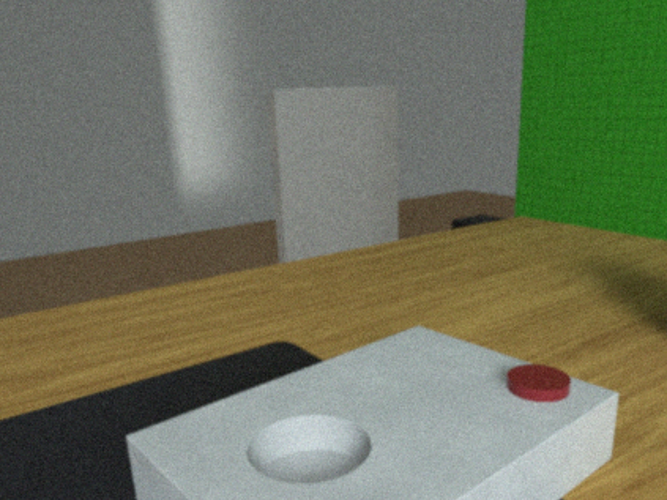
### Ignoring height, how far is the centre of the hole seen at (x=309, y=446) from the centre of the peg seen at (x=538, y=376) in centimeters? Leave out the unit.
11.9

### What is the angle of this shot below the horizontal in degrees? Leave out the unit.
14

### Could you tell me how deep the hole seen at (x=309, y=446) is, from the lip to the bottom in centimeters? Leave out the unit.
1.8

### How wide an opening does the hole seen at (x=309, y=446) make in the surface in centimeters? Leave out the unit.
5.2

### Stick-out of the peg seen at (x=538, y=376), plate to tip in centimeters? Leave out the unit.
0.6

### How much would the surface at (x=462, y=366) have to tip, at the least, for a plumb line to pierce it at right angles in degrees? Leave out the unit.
0

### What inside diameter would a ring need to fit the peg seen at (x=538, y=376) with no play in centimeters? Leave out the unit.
2.9

